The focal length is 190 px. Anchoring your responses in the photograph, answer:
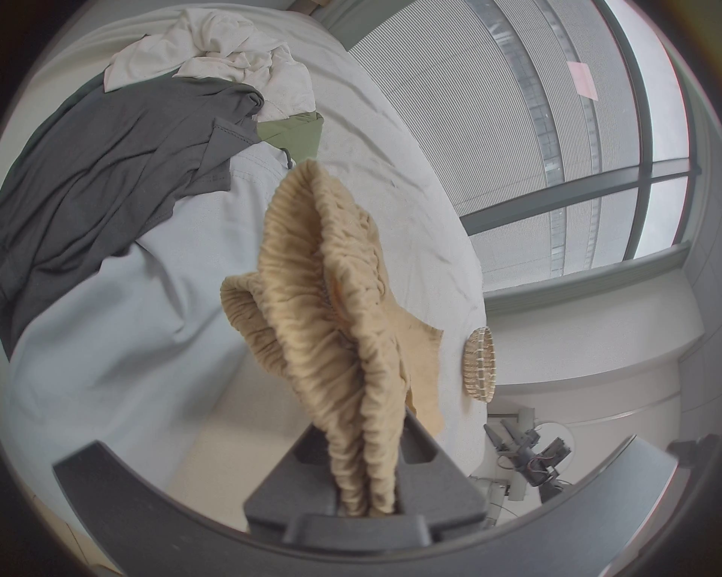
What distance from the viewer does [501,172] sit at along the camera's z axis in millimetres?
979

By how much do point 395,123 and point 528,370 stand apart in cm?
215.8

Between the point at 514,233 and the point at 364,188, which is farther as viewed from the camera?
the point at 514,233

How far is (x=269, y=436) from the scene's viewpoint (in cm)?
14.6

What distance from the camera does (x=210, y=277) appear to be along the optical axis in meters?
0.123

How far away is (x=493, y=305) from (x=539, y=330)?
52.8 cm

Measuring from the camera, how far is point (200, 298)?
0.372 ft

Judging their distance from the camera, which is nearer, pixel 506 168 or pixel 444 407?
pixel 444 407

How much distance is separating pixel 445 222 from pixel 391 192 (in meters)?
0.470

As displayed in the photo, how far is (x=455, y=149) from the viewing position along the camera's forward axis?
95.3 centimetres

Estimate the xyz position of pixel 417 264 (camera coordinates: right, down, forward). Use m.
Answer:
(0.132, -0.059, 0.450)

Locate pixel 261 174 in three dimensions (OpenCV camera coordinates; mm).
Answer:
(-97, -112, 161)

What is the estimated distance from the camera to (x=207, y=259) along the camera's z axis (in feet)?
0.400

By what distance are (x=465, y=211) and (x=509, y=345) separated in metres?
1.367

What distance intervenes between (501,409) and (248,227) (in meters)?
2.768

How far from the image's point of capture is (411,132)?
92.8 cm

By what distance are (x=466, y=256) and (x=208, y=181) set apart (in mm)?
1145

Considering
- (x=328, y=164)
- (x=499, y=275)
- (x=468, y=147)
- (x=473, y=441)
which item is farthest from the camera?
(x=499, y=275)

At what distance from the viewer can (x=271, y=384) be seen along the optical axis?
164 millimetres

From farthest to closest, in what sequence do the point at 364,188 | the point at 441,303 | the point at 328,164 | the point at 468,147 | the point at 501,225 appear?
the point at 501,225, the point at 468,147, the point at 441,303, the point at 364,188, the point at 328,164

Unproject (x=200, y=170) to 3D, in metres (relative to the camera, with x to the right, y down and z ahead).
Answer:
(-0.129, -0.096, 0.113)

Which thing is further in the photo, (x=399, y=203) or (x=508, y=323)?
(x=508, y=323)

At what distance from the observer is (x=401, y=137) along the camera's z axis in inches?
25.45
